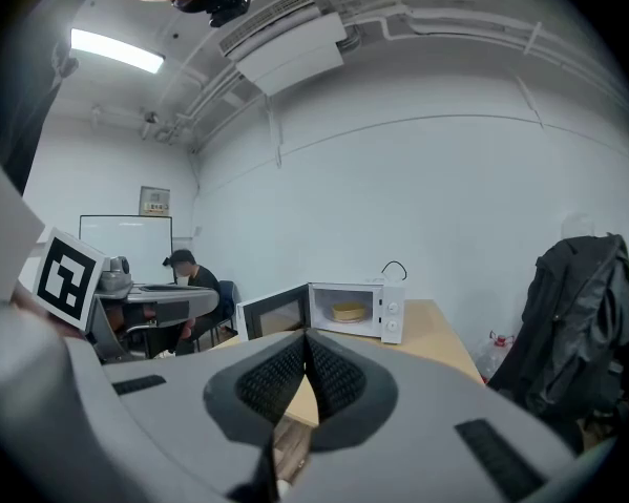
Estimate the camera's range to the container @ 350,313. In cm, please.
Looks like 70.8 centimetres.
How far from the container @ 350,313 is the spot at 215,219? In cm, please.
196.7 centimetres or so.
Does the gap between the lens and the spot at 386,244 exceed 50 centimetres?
Yes
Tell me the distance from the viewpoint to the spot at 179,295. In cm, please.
I'd estimate 12.9 centimetres.
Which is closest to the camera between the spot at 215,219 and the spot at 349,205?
The spot at 349,205 is nearer the lens.
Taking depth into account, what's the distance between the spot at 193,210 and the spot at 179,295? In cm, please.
Roughly 266.7 centimetres in a straight line.
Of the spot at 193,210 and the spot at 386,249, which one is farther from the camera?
The farther one is the spot at 193,210.
